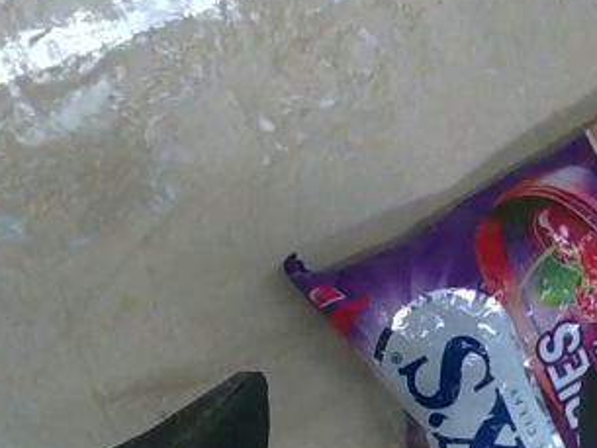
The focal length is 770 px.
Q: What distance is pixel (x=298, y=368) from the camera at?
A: about 19.8 cm
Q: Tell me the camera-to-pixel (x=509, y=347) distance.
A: about 17.4 cm
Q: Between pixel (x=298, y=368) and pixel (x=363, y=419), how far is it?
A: about 2.3 cm
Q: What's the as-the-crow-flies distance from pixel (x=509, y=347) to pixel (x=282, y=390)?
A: about 6.0 cm
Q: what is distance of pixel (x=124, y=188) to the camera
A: about 18.5 cm
